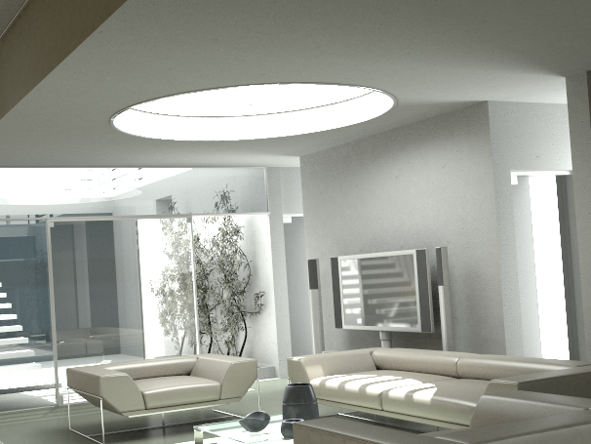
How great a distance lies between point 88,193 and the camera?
9.86m

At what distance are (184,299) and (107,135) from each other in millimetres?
2986

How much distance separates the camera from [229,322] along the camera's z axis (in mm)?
11367

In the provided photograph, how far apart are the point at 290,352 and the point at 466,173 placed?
408 centimetres

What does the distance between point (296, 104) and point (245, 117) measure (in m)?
0.54

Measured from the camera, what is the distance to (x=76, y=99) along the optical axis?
631 centimetres

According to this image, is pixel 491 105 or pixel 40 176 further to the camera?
pixel 40 176

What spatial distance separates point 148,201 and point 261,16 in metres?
5.82

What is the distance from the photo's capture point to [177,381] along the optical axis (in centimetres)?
755

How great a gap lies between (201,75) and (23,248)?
4.43 m

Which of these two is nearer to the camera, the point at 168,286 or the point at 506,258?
the point at 506,258

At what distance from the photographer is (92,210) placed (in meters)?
9.86

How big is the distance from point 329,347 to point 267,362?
1.51 metres

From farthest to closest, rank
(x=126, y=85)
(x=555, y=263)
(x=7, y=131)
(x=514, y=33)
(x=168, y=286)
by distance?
1. (x=168, y=286)
2. (x=555, y=263)
3. (x=7, y=131)
4. (x=126, y=85)
5. (x=514, y=33)

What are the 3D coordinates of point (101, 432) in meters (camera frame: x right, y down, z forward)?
(-1.73, 1.88, 7.56)

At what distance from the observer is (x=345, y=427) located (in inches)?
159

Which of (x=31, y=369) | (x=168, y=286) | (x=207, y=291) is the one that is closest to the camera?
(x=31, y=369)

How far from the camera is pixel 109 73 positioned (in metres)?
5.65

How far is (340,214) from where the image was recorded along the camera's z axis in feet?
31.7

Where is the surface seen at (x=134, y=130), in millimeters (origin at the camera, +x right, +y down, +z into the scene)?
(-1497, -852, 7957)

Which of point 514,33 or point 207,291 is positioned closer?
point 514,33

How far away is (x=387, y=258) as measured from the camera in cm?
858

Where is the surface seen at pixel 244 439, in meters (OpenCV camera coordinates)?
(-0.35, 1.49, 5.87)
